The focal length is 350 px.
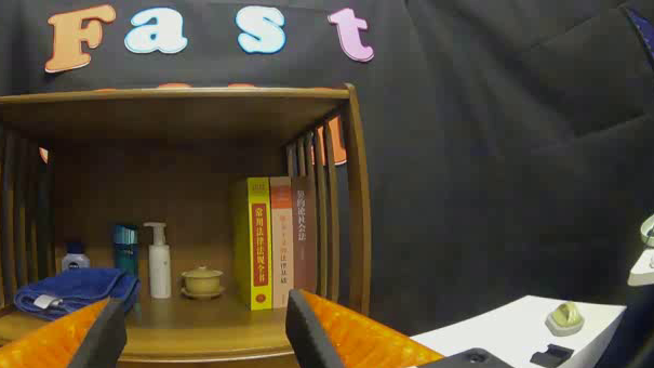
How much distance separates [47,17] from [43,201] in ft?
4.50

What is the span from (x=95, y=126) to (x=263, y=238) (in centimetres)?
39.7

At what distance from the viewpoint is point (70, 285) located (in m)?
0.47

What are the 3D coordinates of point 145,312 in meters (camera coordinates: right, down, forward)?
(-0.311, 0.281, 0.550)

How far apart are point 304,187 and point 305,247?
0.422 ft

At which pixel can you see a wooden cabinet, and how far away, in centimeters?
(161,136), 68.5 centimeters

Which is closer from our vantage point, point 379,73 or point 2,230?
point 2,230

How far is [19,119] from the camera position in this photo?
41.9 cm

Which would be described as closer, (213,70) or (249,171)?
(249,171)

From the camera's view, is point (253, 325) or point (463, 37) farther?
point (463, 37)

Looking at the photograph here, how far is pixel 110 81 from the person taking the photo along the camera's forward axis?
1.28 meters

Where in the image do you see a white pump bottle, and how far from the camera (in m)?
[158, 261], 0.683 m

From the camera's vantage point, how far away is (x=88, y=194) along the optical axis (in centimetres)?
71.2

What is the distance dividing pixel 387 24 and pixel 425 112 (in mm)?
632

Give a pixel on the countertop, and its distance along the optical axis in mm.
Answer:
(204, 331), 487 mm

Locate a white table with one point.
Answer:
(518, 337)

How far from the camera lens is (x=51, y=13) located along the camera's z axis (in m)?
1.18

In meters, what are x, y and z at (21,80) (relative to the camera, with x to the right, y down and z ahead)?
(-1.344, -0.545, 1.093)

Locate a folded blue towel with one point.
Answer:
[75,291]

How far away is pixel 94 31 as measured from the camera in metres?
1.27

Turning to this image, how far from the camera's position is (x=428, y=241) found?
1631mm

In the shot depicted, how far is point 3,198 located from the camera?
0.44m

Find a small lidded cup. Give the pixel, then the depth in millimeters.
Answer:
(202, 281), 682 millimeters
